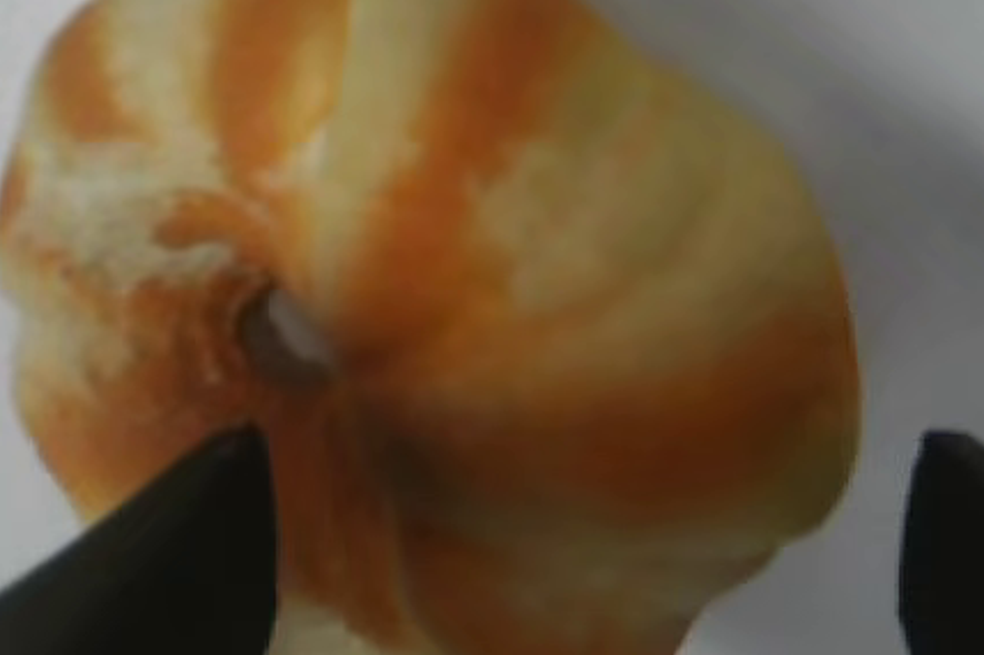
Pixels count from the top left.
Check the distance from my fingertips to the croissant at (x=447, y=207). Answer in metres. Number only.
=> 0.040
